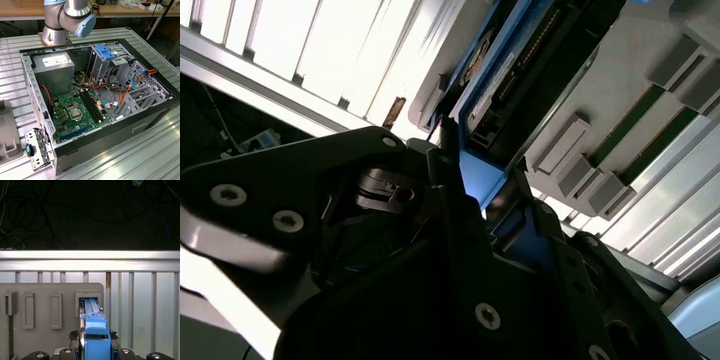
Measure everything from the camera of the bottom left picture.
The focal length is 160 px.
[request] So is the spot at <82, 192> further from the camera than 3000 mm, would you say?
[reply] no
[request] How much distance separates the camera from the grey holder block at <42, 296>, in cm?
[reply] 27.5 cm, roughly.
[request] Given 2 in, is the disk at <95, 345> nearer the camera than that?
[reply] no
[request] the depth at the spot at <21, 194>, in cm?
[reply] I'd estimate 110.9 cm.
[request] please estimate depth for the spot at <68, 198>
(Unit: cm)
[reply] Estimated at 111.9 cm.
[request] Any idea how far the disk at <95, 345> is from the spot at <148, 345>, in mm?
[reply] I get 208 mm.
